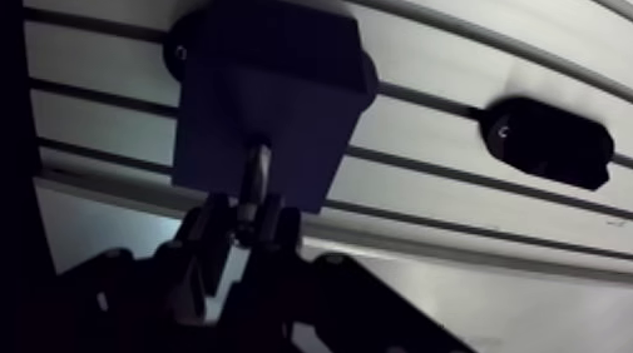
> Does the camera see the surface at <308, 112> from a shorter distance than the surface at <553, 10>?
yes
> the camera and the surface at <513, 16> more than 500 mm apart?
no
> Along the optical axis, what's the offset from the surface at <316, 61> to the surface at <484, 59>?
55 mm
> What's the range from the camera to the surface at <211, 99>?
192 mm
> Find the real distance, not the image one, between the surface at <316, 61> and the surface at <308, 112>.
22 mm
